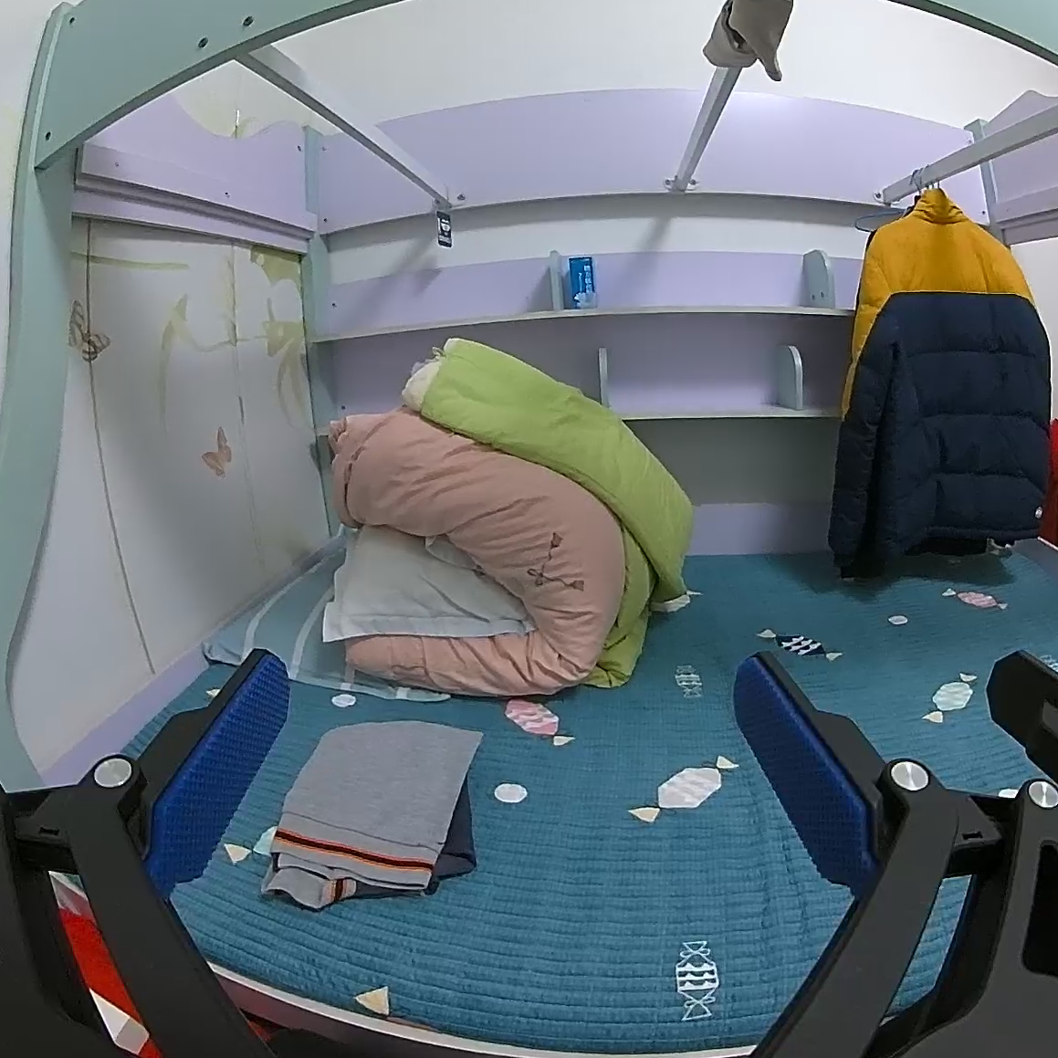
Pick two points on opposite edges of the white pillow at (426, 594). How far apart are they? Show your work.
True span ≈ 16.3 cm
Opposite edges: (424, 538), (428, 635)
Span in pixels = √((428 - 424)² + (635 - 538)²) = 97 px
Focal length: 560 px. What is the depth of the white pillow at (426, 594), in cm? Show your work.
Distance from the camera = focal length · true span / span in pixels = 560 · 16.3 / 97 = 94.1 cm
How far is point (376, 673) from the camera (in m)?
0.897
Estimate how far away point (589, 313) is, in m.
1.154
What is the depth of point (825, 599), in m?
1.072
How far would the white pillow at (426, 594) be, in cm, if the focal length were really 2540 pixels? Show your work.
Distance from the camera = focal length · true span / span in pixels = 2540 · 16.3 / 97 = 426.8 cm
